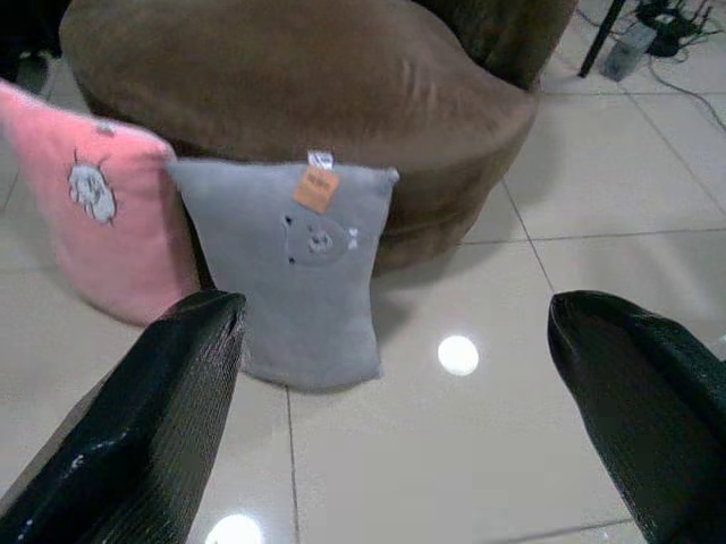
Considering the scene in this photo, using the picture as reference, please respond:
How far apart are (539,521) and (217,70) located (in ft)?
2.756

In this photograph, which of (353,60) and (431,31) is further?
(431,31)

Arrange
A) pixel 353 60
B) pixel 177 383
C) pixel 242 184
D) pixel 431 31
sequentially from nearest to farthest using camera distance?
pixel 177 383 → pixel 242 184 → pixel 353 60 → pixel 431 31

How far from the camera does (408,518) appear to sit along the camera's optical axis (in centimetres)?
71.0

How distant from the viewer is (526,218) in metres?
1.099

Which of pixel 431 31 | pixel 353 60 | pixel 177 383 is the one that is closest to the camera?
pixel 177 383

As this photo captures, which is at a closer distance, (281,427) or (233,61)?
(233,61)

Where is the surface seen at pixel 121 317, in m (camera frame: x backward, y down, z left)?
(-0.816, 0.089, 0.418)

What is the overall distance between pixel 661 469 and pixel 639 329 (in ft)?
0.070

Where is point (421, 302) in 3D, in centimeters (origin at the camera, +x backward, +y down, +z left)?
(-93.1, 7.0, -12.9)

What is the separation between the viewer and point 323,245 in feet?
1.896

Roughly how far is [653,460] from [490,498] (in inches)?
30.16

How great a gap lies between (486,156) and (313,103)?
275mm

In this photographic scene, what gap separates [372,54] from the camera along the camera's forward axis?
0.707m

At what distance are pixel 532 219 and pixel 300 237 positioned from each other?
2.378ft

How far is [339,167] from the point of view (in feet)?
1.864

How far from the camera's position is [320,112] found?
2.066ft

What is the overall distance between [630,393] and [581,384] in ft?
0.055

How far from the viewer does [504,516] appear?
28.46 inches

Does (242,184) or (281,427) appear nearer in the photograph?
(242,184)

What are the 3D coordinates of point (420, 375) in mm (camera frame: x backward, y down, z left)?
(-841, 198, -115)

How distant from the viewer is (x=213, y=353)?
0.267 ft

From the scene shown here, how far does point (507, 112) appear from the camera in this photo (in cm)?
73.1
